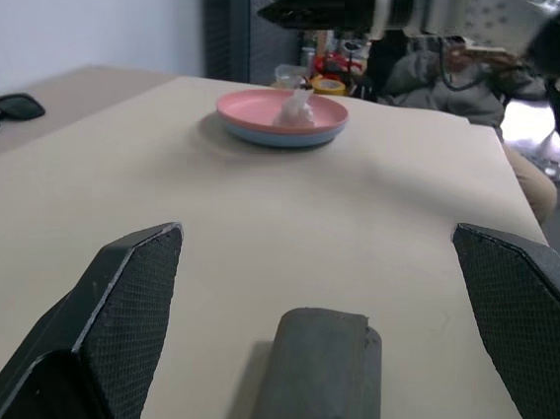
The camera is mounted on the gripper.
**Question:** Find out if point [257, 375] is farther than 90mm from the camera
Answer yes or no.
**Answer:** Yes.

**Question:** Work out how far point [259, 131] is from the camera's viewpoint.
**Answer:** 490mm.

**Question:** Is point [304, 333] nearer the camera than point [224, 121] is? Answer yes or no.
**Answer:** Yes.

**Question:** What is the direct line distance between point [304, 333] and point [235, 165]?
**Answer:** 283mm.

